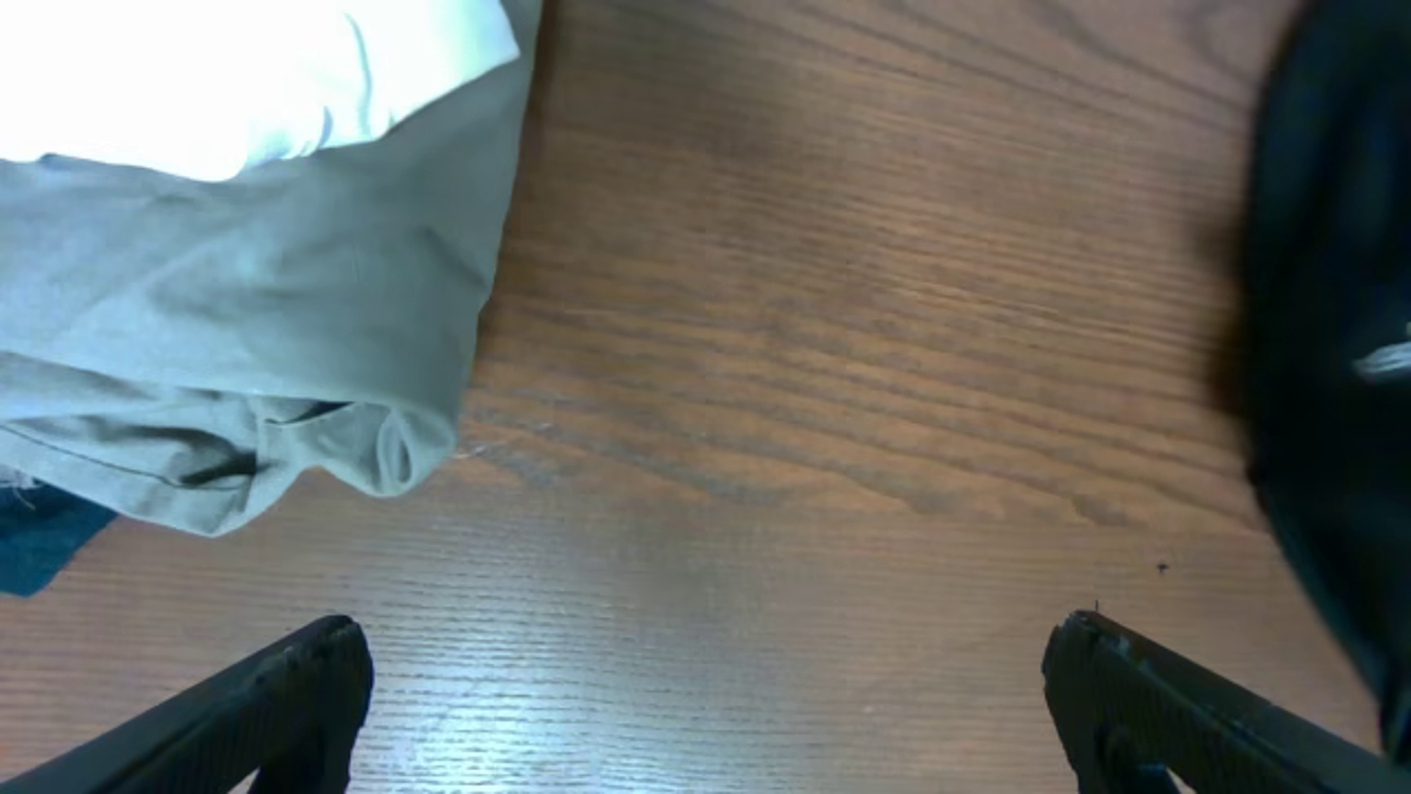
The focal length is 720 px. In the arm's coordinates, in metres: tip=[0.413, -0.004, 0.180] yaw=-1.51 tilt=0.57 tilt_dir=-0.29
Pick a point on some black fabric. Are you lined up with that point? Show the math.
Black fabric: pixel (1326, 272)
Going straight down, the gripper lands at: (601, 521)
Gap right in the picture ≈ 0.327 m
Gap up in the picture ≈ 0.112 m
Picture right, in the arm's axes = (cos(yaw), sin(yaw)) = (cos(-1.51), sin(-1.51)) = (0.061, -0.998)
Picture up, in the arm's axes = (-sin(yaw), cos(yaw)) = (0.998, 0.061)
Move = gap right × picture right + gap up × picture up = 0.327 × (0.061, -0.998) + 0.112 × (0.998, 0.061) = (0.132, -0.320) m
Target = tip + move = (0.413, -0.004) + (0.132, -0.320) = (0.545, -0.324) m
Length of the move = √(0.132² + (-0.320)²) = 0.346 m
Lined up (within 0.02 m)? 0.346 ≥ 0.02, so no
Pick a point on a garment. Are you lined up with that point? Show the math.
Garment: pixel (237, 316)
Going straight down, the gripper lands at: (601, 521)
Gap right in the picture ≈ -0.095 m
Gap up in the picture ≈ 0.059 m
Picture right, in the arm's axes = (cos(yaw), sin(yaw)) = (cos(-1.51), sin(-1.51)) = (0.061, -0.998)
Picture up, in the arm's axes = (-sin(yaw), cos(yaw)) = (0.998, 0.061)
Move = gap right × picture right + gap up × picture up = -0.095 × (0.061, -0.998) + 0.059 × (0.998, 0.061) = (0.053, 0.098) m
Target = tip + move = (0.413, -0.004) + (0.053, 0.098) = (0.466, 0.094) m
Length of the move = √(0.053² + 0.098²) = 0.111 m
Lined up (within 0.02 m)? 0.111 ≥ 0.02, so no
